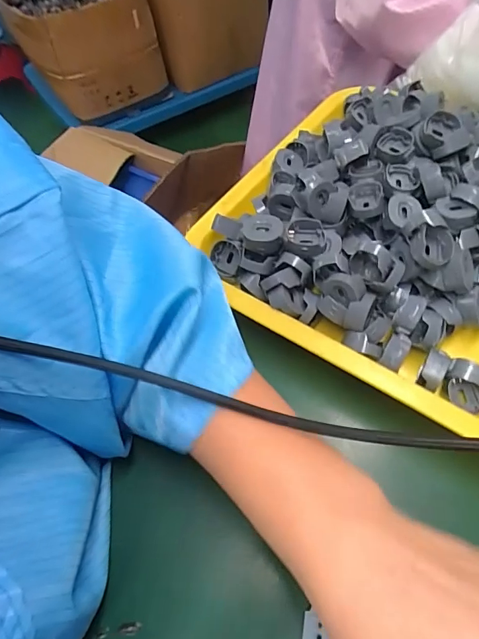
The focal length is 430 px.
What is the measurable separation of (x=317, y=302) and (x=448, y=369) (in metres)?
0.095

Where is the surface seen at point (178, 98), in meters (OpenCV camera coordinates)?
(-0.213, -0.820, 1.626)

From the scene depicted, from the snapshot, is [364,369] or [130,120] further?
[130,120]

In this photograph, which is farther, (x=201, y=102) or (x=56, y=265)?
(x=201, y=102)

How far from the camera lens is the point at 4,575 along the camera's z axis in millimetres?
183

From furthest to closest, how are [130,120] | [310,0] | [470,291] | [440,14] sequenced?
1. [130,120]
2. [310,0]
3. [440,14]
4. [470,291]

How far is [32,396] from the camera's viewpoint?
0.208m

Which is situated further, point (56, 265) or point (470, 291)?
point (470, 291)

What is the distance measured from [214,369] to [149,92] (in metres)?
1.531

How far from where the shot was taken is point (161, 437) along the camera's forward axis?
230mm

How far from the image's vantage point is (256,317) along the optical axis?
0.952 ft

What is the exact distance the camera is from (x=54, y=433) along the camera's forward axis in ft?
0.793

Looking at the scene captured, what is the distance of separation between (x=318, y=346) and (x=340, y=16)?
443 mm

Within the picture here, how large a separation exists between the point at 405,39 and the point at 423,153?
0.230 m

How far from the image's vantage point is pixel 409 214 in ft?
0.950

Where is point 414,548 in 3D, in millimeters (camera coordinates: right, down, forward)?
(69, 90, 163)

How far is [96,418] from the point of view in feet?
0.761

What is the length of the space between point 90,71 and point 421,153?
1403 millimetres

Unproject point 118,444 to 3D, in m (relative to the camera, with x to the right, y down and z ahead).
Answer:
(-0.067, 0.072, 0.252)

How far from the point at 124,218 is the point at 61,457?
14.5 cm

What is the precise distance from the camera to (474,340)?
0.968 feet

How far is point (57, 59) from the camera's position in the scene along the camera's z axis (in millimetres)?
1371

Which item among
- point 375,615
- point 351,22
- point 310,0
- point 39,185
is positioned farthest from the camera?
point 310,0
